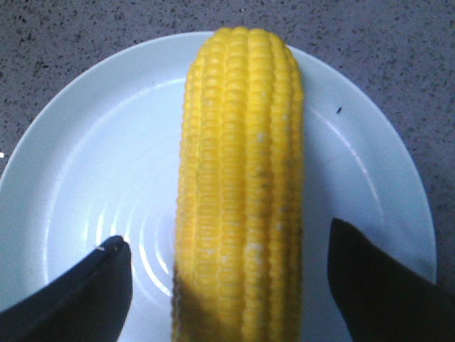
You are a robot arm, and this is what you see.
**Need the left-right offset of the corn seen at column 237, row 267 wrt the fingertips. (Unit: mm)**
1 to the right

